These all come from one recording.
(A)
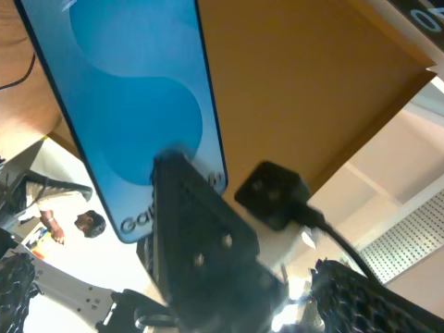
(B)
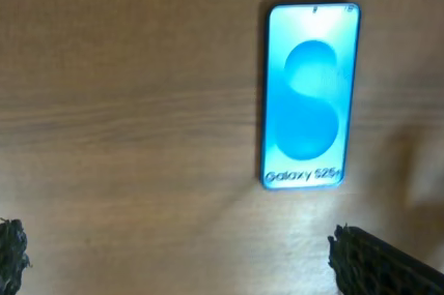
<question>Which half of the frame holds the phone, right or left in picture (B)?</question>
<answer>Right</answer>
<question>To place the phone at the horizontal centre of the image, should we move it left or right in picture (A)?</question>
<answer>Right</answer>
